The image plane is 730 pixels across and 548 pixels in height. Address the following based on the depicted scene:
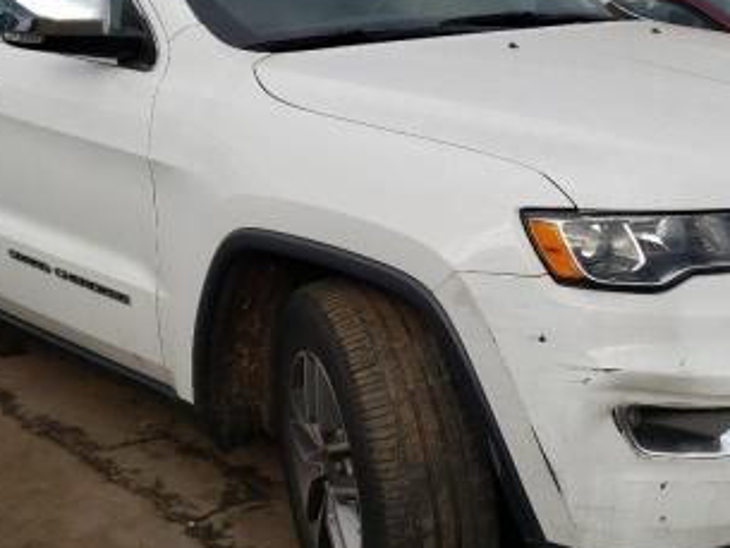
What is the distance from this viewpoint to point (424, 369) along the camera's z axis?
2542mm

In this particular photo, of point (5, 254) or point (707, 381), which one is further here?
point (5, 254)

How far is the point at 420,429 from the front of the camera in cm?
251

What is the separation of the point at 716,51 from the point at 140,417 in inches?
85.5

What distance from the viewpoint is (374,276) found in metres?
2.56

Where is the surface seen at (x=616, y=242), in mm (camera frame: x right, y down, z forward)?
(453, -56, 2309)

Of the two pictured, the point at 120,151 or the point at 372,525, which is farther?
the point at 120,151

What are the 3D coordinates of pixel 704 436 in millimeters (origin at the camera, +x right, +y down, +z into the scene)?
(616, 294, 2325)

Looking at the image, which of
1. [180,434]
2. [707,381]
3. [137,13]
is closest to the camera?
[707,381]

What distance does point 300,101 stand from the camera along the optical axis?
2807 mm

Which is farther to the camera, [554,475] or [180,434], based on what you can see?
[180,434]

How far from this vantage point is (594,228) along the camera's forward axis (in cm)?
231

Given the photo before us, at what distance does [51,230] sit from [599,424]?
1.89 m

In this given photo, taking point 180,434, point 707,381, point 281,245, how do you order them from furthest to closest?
1. point 180,434
2. point 281,245
3. point 707,381

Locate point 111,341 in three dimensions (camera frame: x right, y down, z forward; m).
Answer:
(-0.68, 0.18, 3.47)

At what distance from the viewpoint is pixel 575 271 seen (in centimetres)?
229

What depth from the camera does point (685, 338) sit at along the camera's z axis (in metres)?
2.27

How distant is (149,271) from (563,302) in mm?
1318

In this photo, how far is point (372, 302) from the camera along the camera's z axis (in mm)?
2649

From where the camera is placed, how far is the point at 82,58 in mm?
3387

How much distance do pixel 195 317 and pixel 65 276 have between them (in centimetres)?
62

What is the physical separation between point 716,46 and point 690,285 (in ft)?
4.35

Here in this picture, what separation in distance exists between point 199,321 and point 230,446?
0.48 metres
